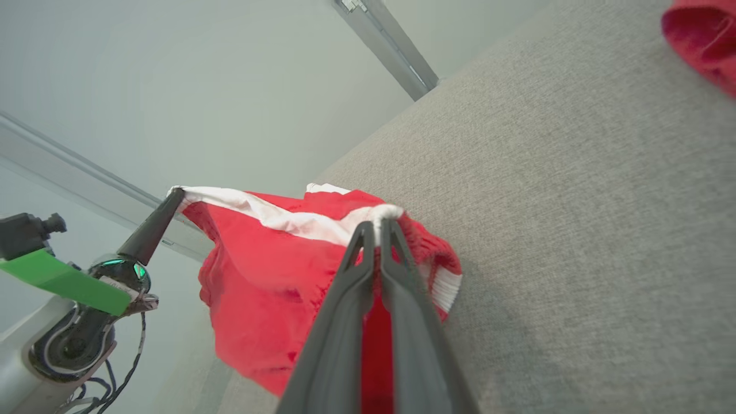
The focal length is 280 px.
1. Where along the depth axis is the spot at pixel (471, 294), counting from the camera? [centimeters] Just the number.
14.6
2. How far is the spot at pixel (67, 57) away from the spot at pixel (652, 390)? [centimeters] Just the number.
104.3
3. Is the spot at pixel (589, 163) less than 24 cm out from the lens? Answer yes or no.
Yes.
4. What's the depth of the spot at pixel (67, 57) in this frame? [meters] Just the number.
0.622
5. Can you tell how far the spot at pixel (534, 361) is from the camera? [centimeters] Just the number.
11.4
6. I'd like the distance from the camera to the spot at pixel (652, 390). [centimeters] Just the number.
8.6
